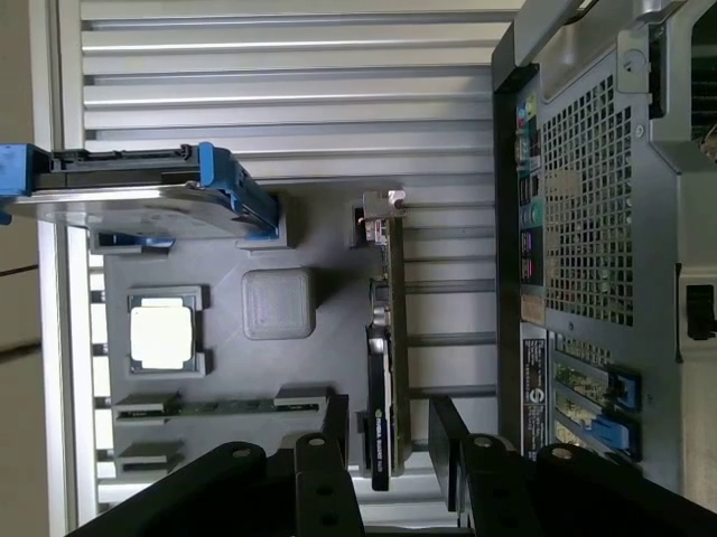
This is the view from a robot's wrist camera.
The gpu near (387,348) sits 24.7 cm from the camera.
Measured in 3D, the distance from the blue-trimmed hard drive near (136,206) to the surface at (140,480) is 24.1 cm.
distance from the CPU chip near (160,337) to the gpu near (387,348) is roughly 16.2 cm
Measured point to point, the grey parts tray near (326,235) and the surface at (391,377) are 11.8 cm apart.
The estimated depth of the CPU chip near (160,337) from the camera is 30.3 cm.
From the camera's viewpoint, the farther of the blue-trimmed hard drive near (136,206) and the grey parts tray near (326,235) is the grey parts tray.
The estimated depth of the surface at (391,377) from the camera is 24.6 cm.
